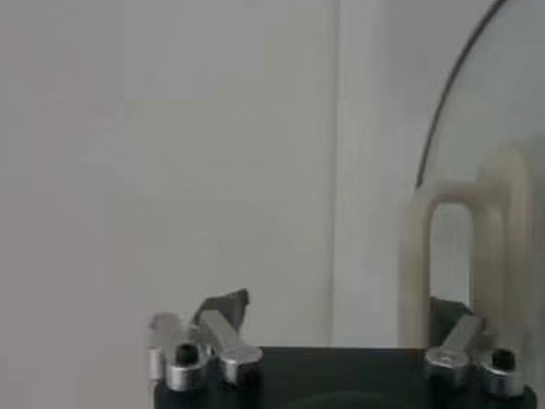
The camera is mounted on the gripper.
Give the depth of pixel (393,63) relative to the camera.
Roughly 0.387m from the viewpoint.

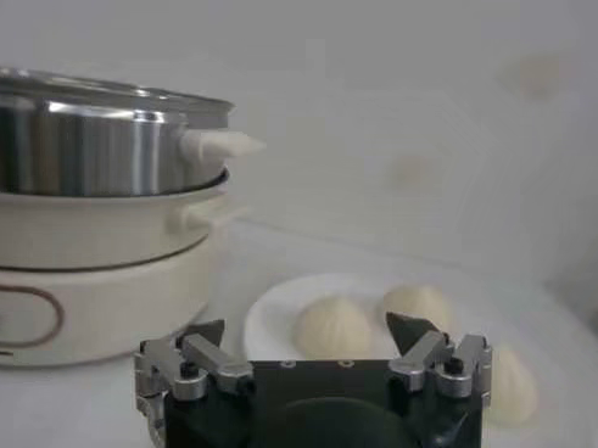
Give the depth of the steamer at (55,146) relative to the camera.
Roughly 0.239m from the viewpoint.

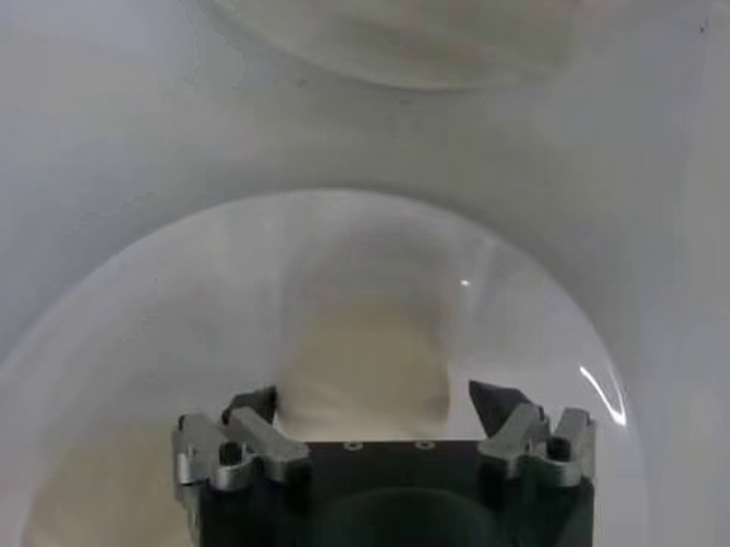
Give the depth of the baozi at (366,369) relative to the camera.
Roughly 0.252m from the viewpoint.

